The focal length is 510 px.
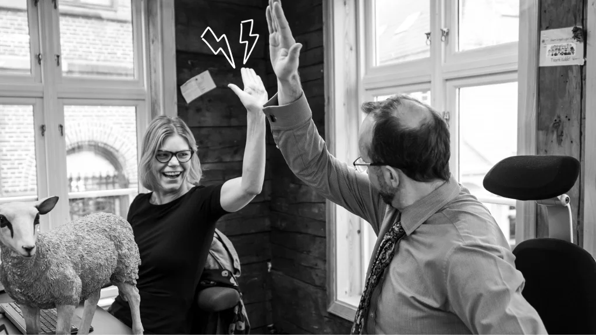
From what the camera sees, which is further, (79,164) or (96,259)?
(79,164)

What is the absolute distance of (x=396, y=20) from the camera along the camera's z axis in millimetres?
2574

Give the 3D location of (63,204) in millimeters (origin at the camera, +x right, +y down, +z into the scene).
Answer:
(-1211, 191, 2633)

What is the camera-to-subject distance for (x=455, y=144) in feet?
7.45

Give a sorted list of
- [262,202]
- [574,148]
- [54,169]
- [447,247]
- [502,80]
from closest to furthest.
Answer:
[447,247] → [574,148] → [502,80] → [54,169] → [262,202]

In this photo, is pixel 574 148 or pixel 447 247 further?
pixel 574 148

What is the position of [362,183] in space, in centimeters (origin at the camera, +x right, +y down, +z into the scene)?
(19, 5, 149)

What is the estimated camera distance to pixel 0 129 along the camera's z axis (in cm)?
252

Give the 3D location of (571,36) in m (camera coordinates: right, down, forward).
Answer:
(0.88, -0.42, 1.65)

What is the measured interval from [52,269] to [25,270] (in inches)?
1.8

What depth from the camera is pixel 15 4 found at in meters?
2.55

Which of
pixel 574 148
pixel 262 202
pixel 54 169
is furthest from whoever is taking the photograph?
pixel 262 202

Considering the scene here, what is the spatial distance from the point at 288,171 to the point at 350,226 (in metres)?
0.53

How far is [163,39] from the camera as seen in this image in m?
2.79

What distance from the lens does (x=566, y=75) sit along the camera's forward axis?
1684 millimetres

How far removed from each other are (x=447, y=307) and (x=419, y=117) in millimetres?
421

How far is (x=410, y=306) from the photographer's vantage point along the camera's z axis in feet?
3.66

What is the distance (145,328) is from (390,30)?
1.84m

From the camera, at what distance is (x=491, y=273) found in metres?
1.00

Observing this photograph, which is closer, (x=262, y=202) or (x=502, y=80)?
(x=502, y=80)

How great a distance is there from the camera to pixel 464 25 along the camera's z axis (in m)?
2.22

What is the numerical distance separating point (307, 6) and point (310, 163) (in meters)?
1.67

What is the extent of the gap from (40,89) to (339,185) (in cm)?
186
